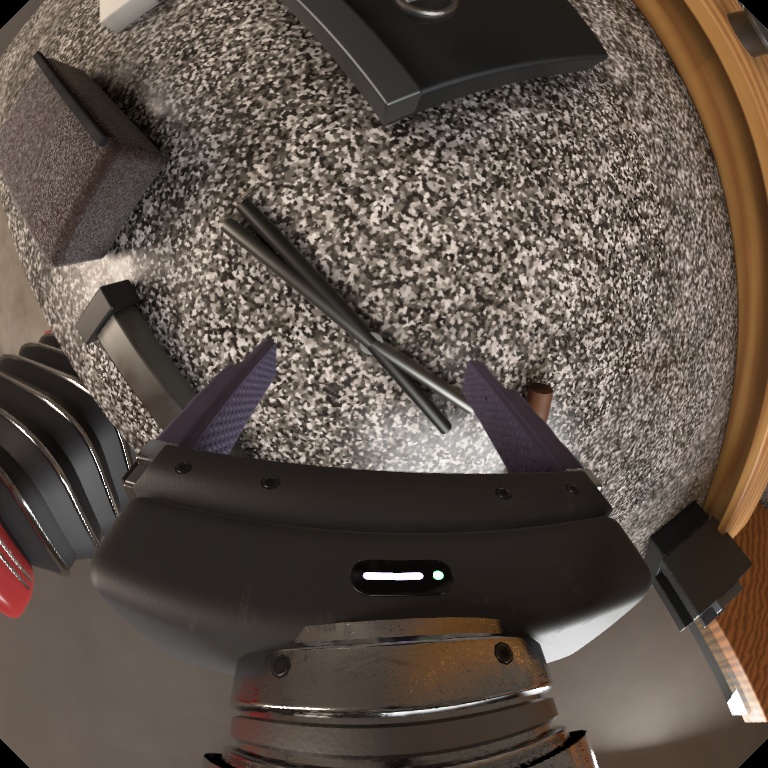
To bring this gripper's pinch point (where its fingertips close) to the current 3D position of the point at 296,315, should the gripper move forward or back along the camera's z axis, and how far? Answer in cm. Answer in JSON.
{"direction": "forward", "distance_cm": 8.3}

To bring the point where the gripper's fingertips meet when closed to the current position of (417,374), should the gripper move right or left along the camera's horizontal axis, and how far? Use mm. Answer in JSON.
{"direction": "right", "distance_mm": 40}

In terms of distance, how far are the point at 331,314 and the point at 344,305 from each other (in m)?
0.014

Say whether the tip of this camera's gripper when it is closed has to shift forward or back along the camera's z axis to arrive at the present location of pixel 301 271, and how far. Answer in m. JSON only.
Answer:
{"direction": "forward", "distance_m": 0.050}

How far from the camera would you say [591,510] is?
6.8 cm

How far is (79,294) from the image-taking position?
0.826 feet

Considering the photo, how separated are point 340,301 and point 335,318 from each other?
0.016 metres

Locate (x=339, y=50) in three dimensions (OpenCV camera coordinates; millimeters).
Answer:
(-32, -240, 133)

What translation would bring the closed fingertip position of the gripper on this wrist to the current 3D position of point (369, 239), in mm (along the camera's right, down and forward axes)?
(-5, -120, 58)

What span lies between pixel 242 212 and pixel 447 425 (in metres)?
0.296

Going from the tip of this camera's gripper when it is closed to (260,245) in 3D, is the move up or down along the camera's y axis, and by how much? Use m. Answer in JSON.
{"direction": "up", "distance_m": 0.112}

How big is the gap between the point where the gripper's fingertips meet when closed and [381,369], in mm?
112

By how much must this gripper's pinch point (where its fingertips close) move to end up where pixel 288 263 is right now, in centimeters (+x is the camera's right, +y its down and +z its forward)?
(-7.6, -9.5, 4.8)

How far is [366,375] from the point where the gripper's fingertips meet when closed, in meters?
0.114

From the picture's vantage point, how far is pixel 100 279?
0.250 m

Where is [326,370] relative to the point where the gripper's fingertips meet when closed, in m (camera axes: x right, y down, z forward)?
(-0.051, -0.002, 0.109)

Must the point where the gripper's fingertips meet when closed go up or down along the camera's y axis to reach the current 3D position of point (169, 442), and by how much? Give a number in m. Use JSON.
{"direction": "down", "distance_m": 0.031}

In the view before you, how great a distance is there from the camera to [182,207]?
23.4cm

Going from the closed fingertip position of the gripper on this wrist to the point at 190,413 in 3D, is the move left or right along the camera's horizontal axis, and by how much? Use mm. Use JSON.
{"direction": "left", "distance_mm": 68}

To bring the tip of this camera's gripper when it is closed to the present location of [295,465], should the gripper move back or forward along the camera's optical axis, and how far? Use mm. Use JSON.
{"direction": "back", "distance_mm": 132}
